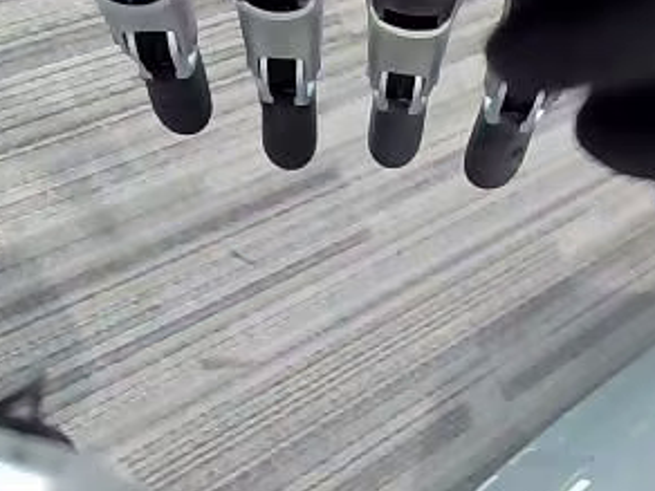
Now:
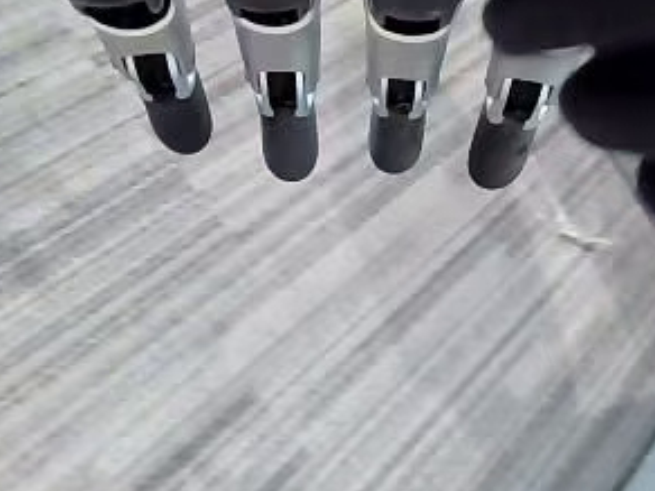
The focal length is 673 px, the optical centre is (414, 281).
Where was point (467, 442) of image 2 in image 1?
[508, 275]
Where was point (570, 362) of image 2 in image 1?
[619, 240]
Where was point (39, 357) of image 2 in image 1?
hidden
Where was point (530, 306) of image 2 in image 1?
[591, 182]
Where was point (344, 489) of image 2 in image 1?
[395, 273]
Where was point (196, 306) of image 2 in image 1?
hidden
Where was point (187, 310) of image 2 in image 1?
hidden
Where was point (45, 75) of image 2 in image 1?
out of view
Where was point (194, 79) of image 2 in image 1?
on the gripper
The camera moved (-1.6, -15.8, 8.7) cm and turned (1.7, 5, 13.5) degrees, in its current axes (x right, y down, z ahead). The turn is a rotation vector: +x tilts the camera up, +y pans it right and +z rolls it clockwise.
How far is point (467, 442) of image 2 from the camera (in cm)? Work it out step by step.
Match in image 1: (508, 275)
Lens distortion: small
Corrected for the turn = (508, 275) rotated by (-1.7, -5, -13.5) degrees = (448, 280)
Disparity in y = 280 - 442 = -162 px
Pixels from centre = 280 - 281 = -1 px
Depth = (focal length * move down - pixels from centre * move ahead) / disparity = (673 * (-15.8) - (-1) * 8.7) / (-162) = (-10633.4 - (-8.7)) / (-162) = -10624.7 / (-162) = 65.6 cm
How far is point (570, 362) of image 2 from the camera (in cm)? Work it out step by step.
Match in image 1: (619, 240)
Lens distortion: small
Corrected for the turn = (619, 240) rotated by (-1.7, -5, -13.5) degrees = (544, 222)
Disparity in y = 222 - 362 = -140 px
Pixels from centre = 222 - 281 = -59 px
Depth = (focal length * move down - pixels from centre * move ahead) / disparity = (673 * (-15.8) - (-59) * 8.7) / (-140) = (-10633.4 - (-513.3)) / (-140) = -10120.1 / (-140) = 72.3 cm
